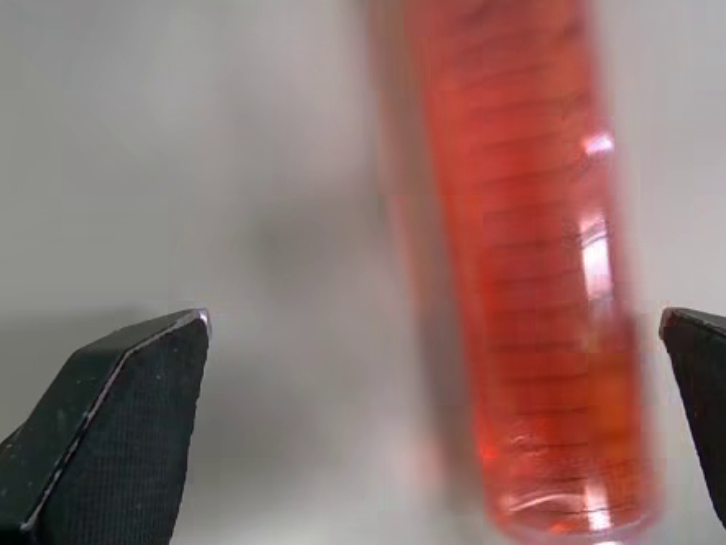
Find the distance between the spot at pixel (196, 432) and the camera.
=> About 11.3 centimeters.
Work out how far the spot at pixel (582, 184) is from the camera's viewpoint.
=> Close to 10.1 centimeters.
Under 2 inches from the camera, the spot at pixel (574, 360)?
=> no
